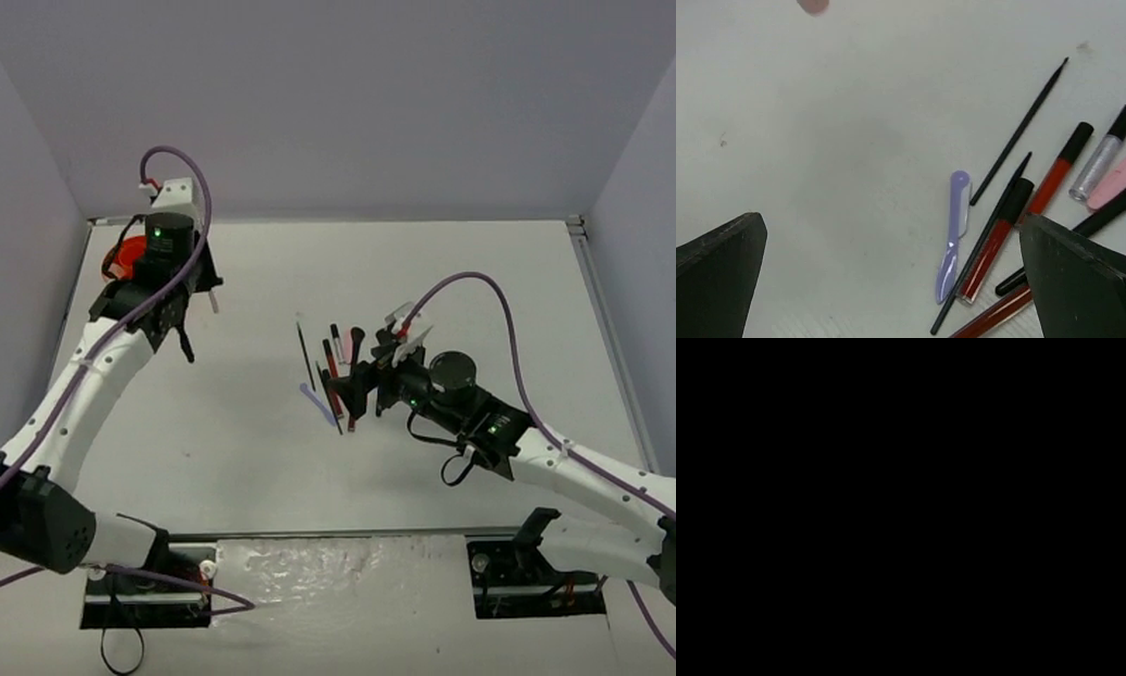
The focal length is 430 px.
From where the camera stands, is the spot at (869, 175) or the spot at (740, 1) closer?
The spot at (869, 175).
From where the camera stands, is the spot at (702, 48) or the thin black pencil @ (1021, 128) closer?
The thin black pencil @ (1021, 128).
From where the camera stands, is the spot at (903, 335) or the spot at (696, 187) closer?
The spot at (903, 335).
